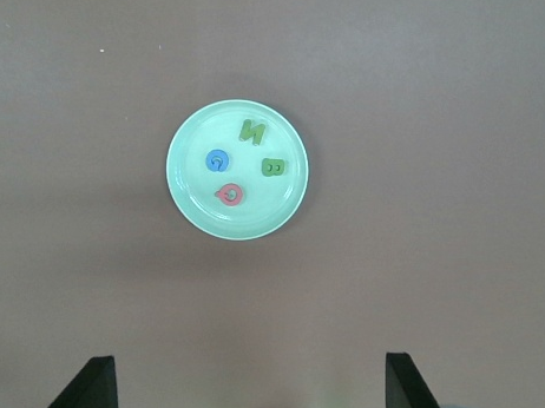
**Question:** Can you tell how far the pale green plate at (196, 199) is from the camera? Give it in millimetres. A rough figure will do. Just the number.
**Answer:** 668

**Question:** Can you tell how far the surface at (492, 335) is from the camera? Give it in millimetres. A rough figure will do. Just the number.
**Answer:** 704

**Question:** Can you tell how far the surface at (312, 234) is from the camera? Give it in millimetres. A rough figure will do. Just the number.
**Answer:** 680

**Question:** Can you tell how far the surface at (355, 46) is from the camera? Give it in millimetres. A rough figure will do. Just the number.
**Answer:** 621

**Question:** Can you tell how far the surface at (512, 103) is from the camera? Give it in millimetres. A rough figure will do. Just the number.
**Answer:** 629

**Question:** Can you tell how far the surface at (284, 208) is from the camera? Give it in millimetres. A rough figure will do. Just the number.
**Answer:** 658

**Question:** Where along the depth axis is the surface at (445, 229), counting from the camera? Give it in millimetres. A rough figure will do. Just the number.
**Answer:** 671

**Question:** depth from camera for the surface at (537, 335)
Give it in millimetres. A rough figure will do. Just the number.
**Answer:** 701

